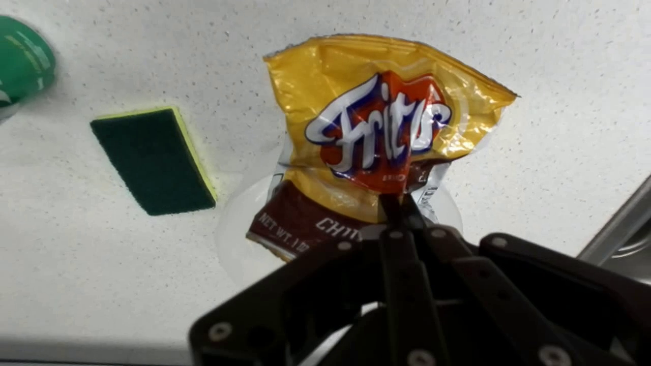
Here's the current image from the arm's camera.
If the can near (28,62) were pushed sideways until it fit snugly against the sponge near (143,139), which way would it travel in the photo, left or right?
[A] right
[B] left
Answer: [A] right
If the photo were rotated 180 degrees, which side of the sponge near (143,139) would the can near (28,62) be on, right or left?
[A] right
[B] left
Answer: [A] right
